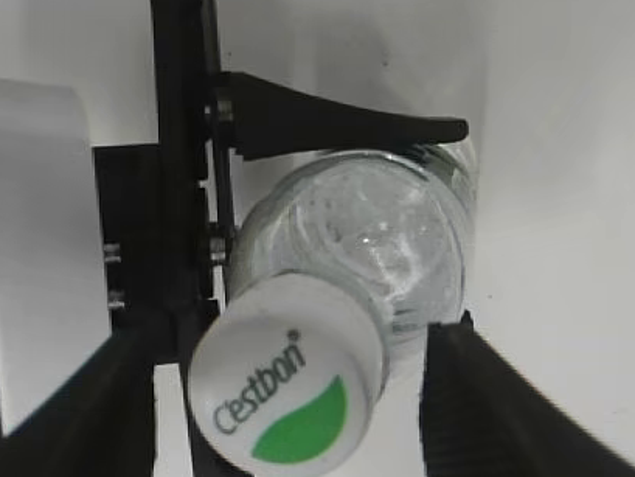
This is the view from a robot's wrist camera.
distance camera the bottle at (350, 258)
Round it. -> 17 cm.
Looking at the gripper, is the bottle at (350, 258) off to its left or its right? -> Right.
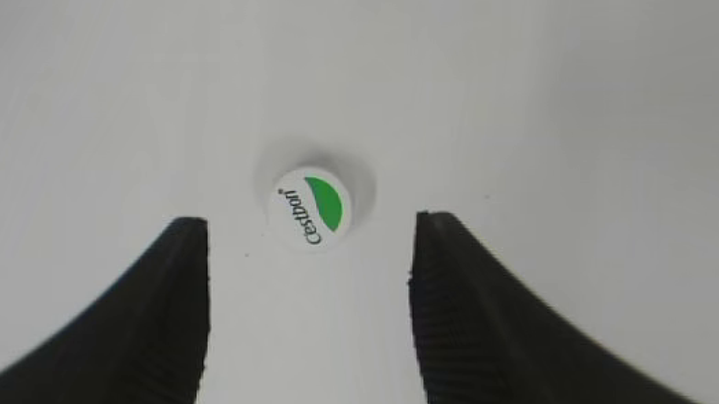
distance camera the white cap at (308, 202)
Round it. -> 22 cm.
